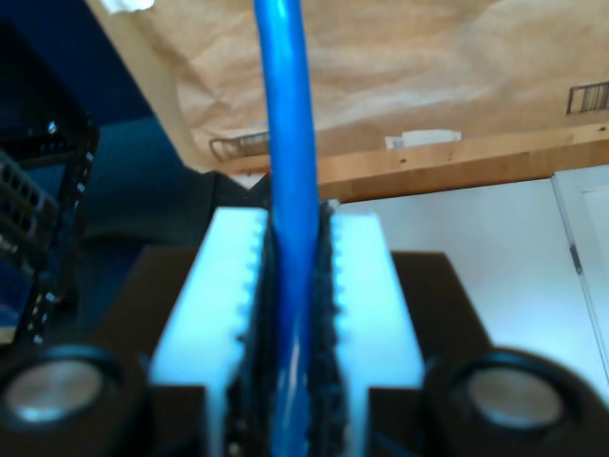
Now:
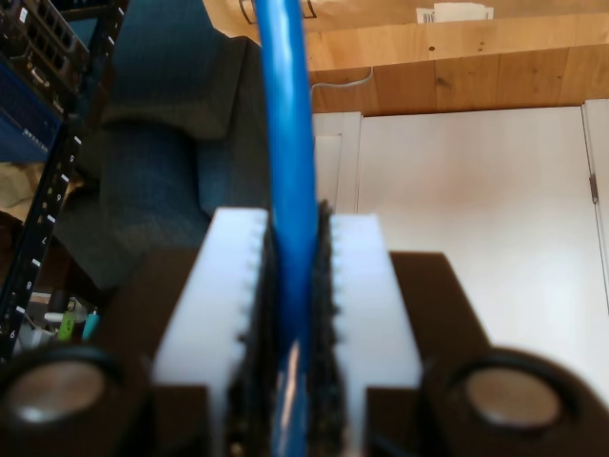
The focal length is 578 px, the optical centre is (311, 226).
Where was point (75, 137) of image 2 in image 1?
[47, 294]
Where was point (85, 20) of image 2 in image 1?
[51, 166]
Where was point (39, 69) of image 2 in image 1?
[6, 236]
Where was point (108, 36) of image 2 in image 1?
[78, 183]
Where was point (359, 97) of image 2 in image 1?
[334, 185]
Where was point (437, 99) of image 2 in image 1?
[411, 182]
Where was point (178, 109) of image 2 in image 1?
[155, 225]
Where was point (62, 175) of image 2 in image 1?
[33, 338]
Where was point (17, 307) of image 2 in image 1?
out of view
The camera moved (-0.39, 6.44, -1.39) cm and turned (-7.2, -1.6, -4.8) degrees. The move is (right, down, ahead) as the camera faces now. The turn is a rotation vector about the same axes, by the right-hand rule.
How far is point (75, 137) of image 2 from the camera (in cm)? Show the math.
In image 1: (47, 294)
Lens distortion: small
Without the rotation = (47, 294) rotated by (7.2, 1.6, 4.8) degrees = (66, 200)
Disparity in y = 200 − 137 = 63 px
Pixels from centre = 200 − 226 = -26 px
Depth = (focal length × move down − pixels from centre × move ahead) ÷ disparity = (578 × 6.44 − (-26) × (-1.39)) ÷ 63 = (3722.32 − 36.14) ÷ 63 = 3686.18 ÷ 63 = 58.5 cm
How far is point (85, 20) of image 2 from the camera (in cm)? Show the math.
In image 1: (51, 166)
Lens distortion: small
Without the rotation = (51, 166) rotated by (7.2, 1.6, 4.8) degrees = (73, 71)
Disparity in y = 71 − 20 = 51 px
Pixels from centre = 71 − 226 = -155 px
Depth = (focal length × move down − pixels from centre × move ahead) ÷ disparity = (578 × 6.44 − (-155) × (-1.39)) ÷ 51 = (3722.32 − 215.45) ÷ 51 = 3506.87 ÷ 51 = 68.8 cm
